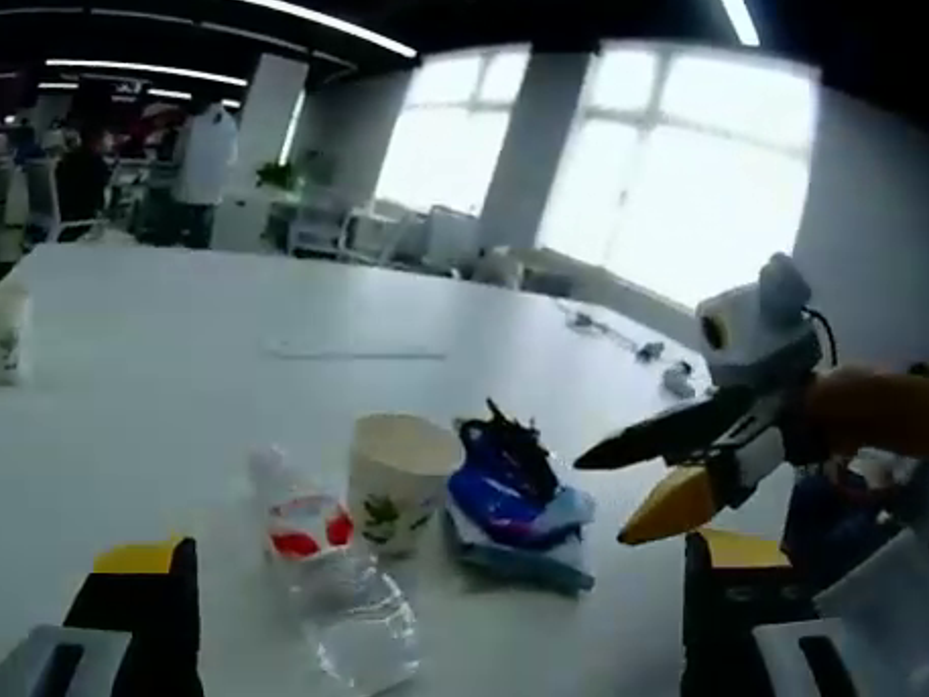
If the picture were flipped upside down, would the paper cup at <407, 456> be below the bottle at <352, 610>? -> Yes.
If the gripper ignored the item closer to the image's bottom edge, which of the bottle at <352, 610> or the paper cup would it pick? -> The paper cup.
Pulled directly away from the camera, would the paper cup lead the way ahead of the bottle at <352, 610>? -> Yes.
